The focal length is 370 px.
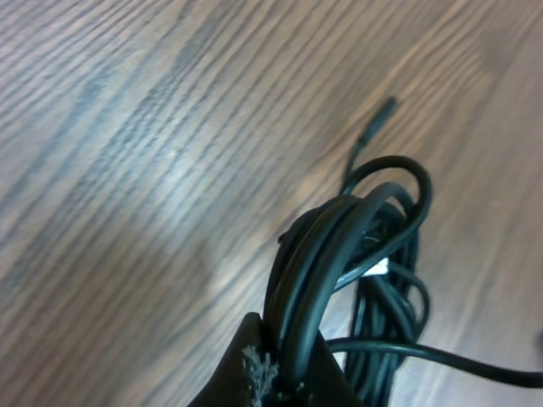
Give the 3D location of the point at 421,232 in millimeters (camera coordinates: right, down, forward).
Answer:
(109, 21, 263)

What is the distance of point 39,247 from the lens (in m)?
0.180

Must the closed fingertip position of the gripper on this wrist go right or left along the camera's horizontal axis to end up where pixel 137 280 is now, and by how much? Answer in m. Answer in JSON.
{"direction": "left", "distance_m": 0.073}

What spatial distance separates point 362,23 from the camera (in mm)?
251

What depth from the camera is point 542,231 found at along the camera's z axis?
0.310 m

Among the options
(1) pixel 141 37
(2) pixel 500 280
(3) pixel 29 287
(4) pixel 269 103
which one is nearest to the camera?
(3) pixel 29 287

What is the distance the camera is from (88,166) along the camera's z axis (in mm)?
189

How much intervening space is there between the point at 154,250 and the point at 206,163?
0.055 metres

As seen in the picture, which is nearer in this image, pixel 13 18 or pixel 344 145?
pixel 13 18

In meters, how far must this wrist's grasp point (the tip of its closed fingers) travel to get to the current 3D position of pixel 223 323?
0.124

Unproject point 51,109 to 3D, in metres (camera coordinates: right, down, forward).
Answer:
(-0.108, -0.047, 0.185)

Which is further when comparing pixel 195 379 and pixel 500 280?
pixel 500 280

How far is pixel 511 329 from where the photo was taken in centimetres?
29.2

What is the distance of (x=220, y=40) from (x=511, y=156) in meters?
0.254

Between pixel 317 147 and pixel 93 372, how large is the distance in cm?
17.6

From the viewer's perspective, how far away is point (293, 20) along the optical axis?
9.15 inches

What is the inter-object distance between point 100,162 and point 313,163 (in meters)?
0.122

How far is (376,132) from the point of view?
0.825 ft

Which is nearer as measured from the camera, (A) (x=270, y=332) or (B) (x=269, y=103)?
(A) (x=270, y=332)

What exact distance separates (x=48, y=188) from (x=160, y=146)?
0.188 feet

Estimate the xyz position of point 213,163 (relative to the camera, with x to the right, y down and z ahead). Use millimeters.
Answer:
(-33, -23, 211)

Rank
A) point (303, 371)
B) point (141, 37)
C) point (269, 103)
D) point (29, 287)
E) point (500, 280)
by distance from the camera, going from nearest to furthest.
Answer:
point (303, 371), point (29, 287), point (141, 37), point (269, 103), point (500, 280)

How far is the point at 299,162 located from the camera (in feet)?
0.755

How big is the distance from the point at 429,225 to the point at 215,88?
17.8cm

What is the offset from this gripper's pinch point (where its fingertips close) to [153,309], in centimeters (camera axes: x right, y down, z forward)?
(-6.6, 2.2, 10.2)

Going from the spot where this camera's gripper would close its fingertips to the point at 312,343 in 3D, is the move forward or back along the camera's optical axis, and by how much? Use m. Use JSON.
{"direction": "back", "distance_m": 0.019}

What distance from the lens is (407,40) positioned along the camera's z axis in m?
0.265
